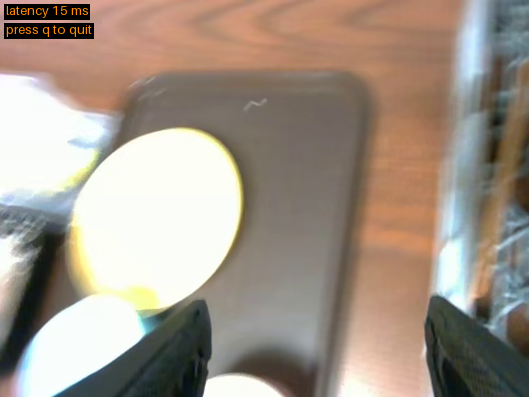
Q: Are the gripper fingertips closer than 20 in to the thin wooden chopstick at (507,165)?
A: yes
